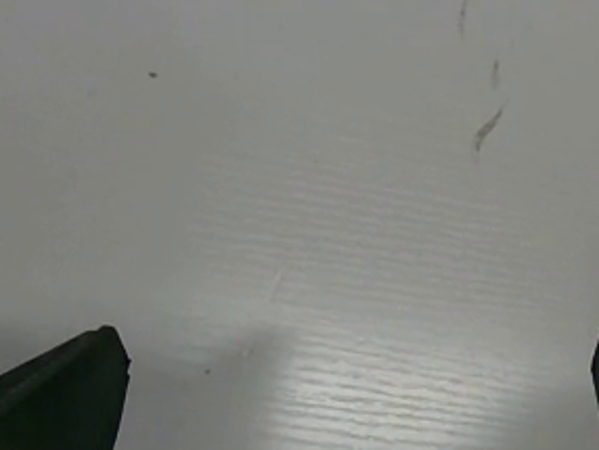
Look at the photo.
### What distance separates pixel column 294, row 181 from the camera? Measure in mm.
248 millimetres.

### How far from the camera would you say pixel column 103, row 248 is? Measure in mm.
229 millimetres.

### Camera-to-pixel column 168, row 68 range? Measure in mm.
242 millimetres.

